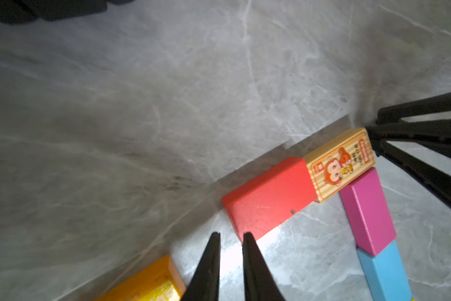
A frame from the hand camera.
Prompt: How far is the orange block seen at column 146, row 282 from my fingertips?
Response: approx 1.9in

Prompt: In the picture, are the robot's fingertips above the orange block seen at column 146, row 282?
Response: Yes.

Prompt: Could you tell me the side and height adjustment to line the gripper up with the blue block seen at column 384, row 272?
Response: 4.9in to the right and 2.5in down, then it's aligned.

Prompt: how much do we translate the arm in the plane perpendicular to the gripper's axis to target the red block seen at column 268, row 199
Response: You'd go 1.0in to the right and 0.3in up.

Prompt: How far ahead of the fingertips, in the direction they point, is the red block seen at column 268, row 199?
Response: Approximately 0.9in.

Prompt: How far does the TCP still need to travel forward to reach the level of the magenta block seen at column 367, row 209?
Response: 1.5in along the approach axis.

